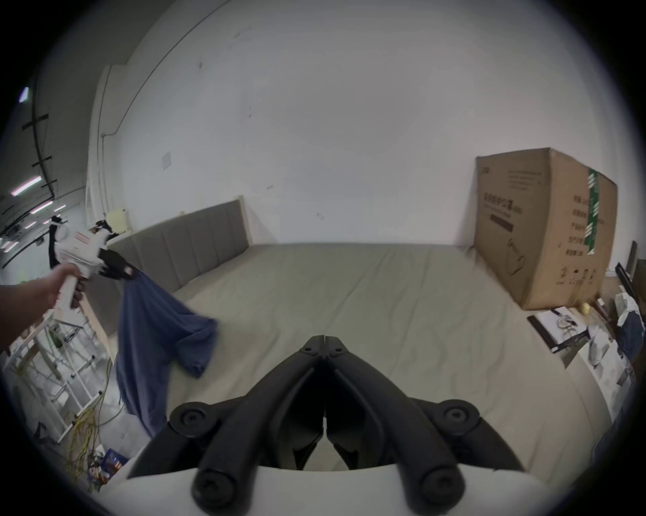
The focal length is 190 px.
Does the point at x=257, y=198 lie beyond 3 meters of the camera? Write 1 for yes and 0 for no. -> 0
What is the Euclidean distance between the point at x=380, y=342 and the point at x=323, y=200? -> ~0.898 meters
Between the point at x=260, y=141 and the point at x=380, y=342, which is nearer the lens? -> the point at x=380, y=342
